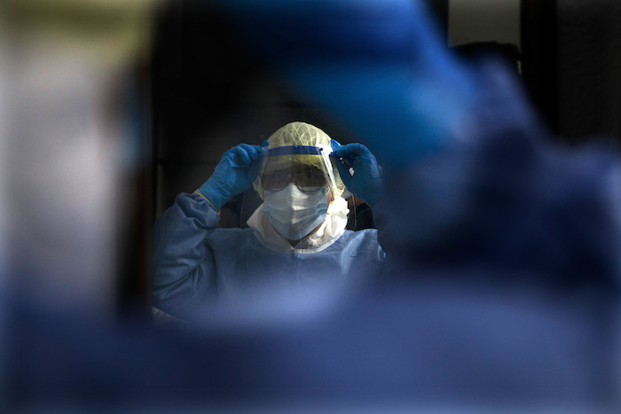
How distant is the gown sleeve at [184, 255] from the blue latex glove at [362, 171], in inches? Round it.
Roughly 19in in a straight line.
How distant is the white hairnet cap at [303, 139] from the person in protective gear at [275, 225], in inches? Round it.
Roughly 10in in a straight line.
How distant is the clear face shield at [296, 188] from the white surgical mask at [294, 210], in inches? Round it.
Roughly 2in in a straight line.
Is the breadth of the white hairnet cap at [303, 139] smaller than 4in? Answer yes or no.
No
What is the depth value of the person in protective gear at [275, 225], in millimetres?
The person in protective gear at [275, 225] sits about 1607mm away.
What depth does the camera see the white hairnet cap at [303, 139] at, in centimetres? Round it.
143cm or so.
